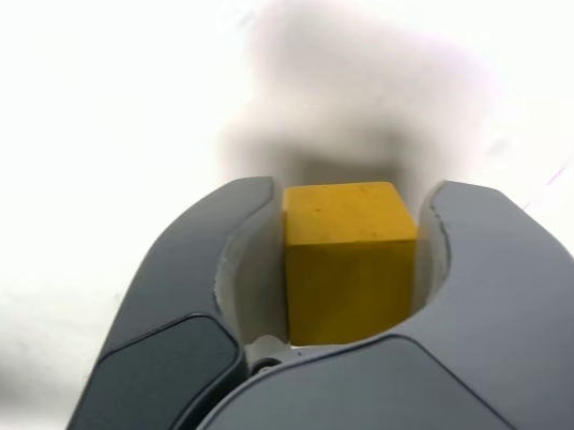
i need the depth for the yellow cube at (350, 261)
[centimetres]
approx. 12 centimetres
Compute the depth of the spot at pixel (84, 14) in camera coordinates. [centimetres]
approx. 18 centimetres
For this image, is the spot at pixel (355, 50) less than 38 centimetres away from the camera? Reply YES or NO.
YES
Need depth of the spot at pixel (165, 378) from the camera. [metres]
approx. 0.06 metres
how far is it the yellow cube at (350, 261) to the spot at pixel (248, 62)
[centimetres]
approx. 11 centimetres
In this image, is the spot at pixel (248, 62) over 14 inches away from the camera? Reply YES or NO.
NO
